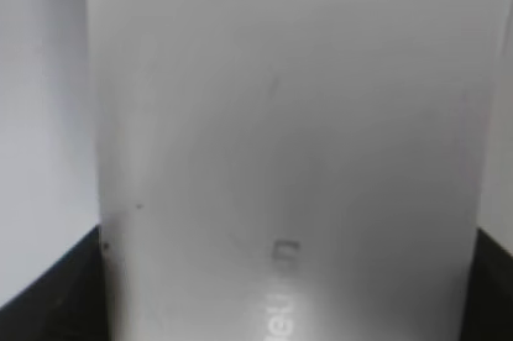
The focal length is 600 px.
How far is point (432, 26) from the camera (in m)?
0.086
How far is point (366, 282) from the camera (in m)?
0.099
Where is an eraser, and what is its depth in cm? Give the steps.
Position in the image: (296, 104)
Edge pixels: (98, 156), (483, 156)
Span in the image = 483 - 98 = 385 px
Physical span ≈ 5.9 cm
Distance = focal length * physical span / span in the image = 600 * 5.9 / 385 = 9.2 cm
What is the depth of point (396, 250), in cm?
9.7
